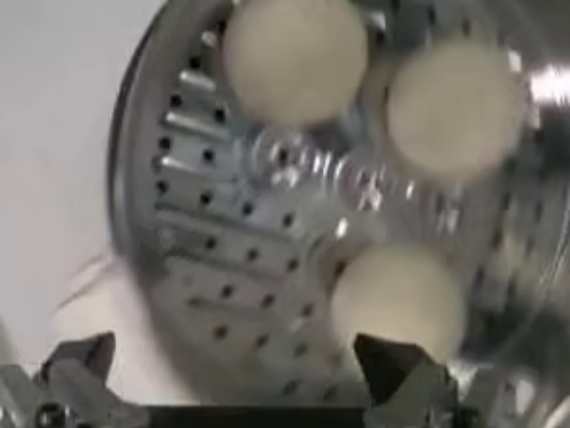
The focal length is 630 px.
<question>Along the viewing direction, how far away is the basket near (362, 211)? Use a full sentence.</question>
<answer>The basket near (362, 211) lies at roughly 0.375 meters from the camera.</answer>
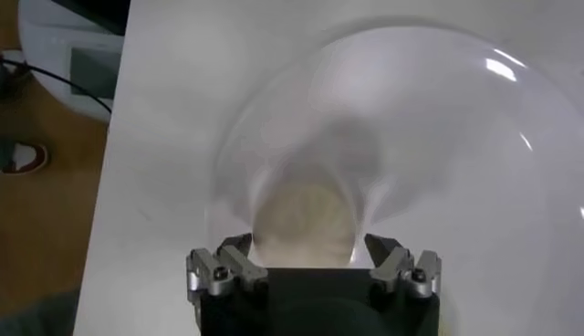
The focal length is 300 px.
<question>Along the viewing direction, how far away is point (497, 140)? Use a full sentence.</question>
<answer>Point (497, 140) lies at roughly 0.245 meters from the camera.</answer>
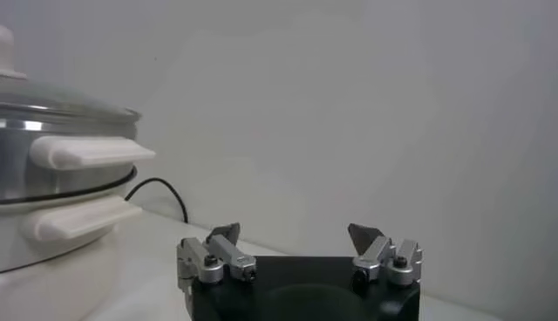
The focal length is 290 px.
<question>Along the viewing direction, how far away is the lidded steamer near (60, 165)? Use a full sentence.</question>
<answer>The lidded steamer near (60, 165) lies at roughly 0.204 meters from the camera.</answer>
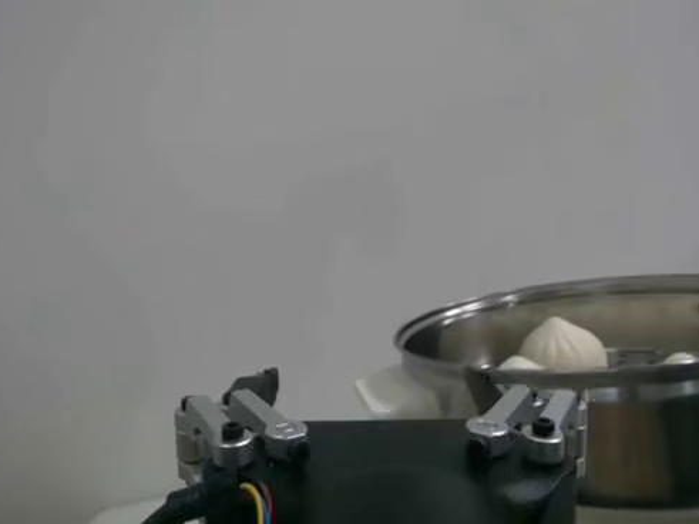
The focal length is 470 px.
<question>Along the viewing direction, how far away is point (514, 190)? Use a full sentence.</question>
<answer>Point (514, 190) lies at roughly 0.689 meters from the camera.</answer>
